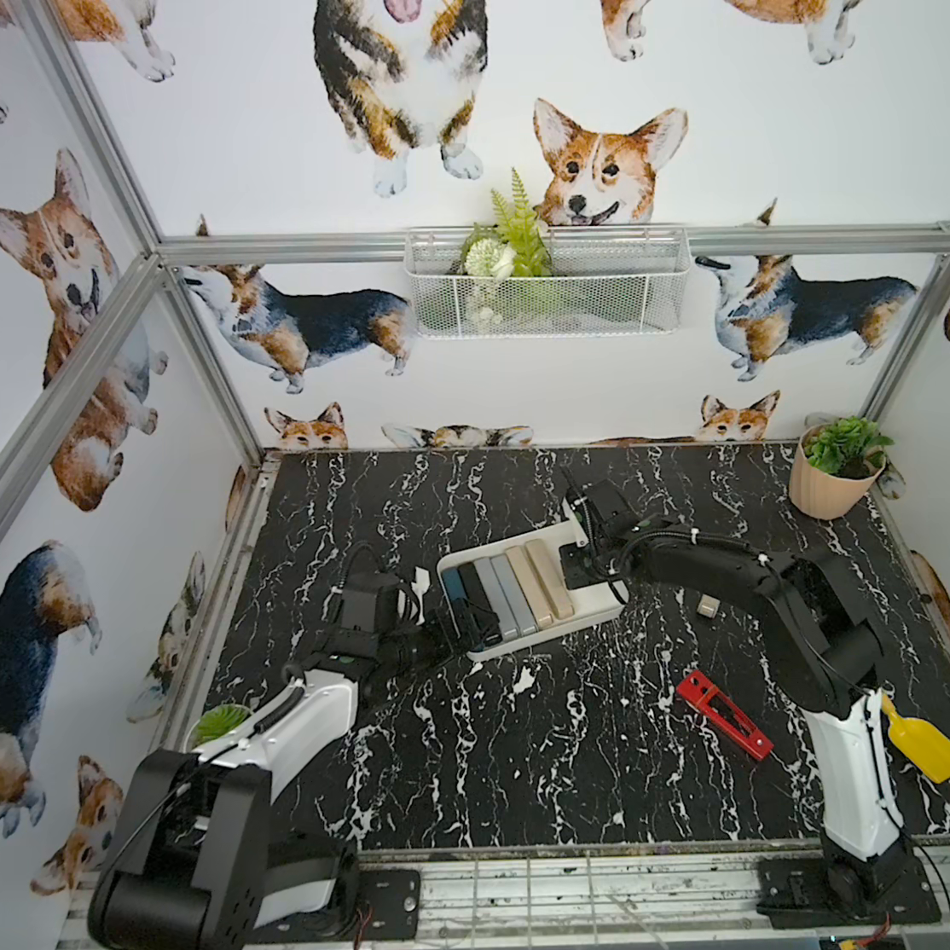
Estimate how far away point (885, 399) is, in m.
1.17
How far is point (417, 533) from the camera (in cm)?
111.4
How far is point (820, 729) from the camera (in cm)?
60.8
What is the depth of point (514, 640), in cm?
95.0
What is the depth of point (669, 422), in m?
1.26
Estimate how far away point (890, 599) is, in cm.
102.1
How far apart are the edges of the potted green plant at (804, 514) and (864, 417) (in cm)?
18.5
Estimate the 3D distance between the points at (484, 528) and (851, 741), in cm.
67.7
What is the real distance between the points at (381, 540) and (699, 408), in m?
0.65
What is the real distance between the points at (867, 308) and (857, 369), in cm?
12.6
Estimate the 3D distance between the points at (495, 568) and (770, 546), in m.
0.48
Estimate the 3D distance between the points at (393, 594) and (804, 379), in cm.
86.2
